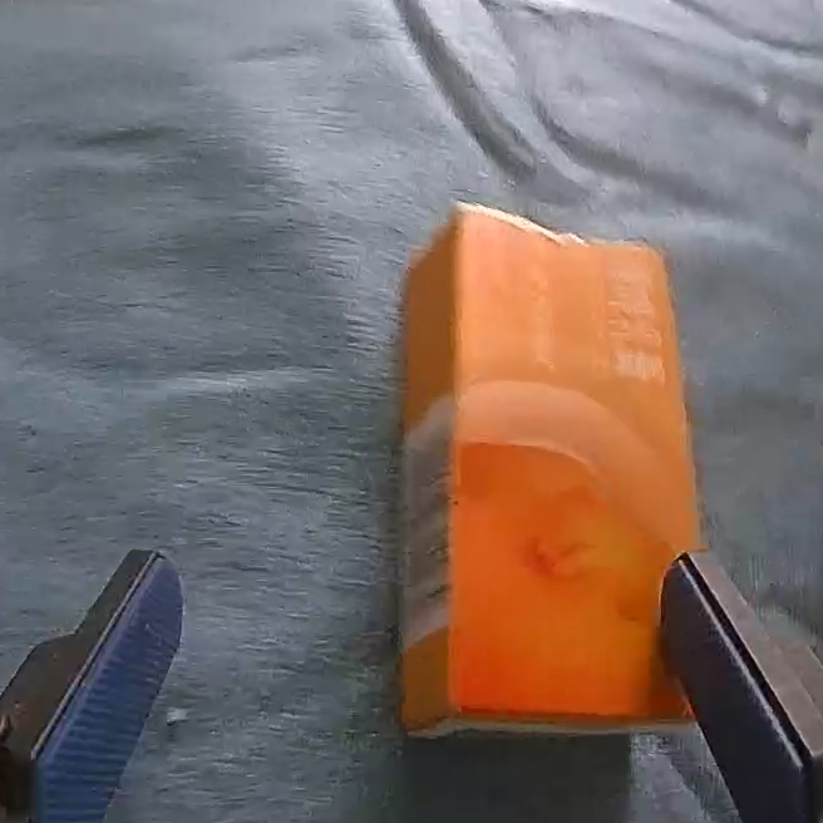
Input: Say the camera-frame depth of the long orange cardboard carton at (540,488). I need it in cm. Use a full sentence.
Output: Relative to the camera, the long orange cardboard carton at (540,488) sits at a depth of 12.7 cm.
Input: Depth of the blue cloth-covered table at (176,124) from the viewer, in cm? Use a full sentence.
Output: From where the picture was taken, the blue cloth-covered table at (176,124) is about 19.4 cm away.
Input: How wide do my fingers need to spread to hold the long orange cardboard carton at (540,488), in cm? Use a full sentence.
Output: In reality, the long orange cardboard carton at (540,488) is 5.4 cm wide.
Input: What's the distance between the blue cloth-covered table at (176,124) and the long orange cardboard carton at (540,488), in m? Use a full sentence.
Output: The real-world distance between the blue cloth-covered table at (176,124) and the long orange cardboard carton at (540,488) is approximately 0.138 m.
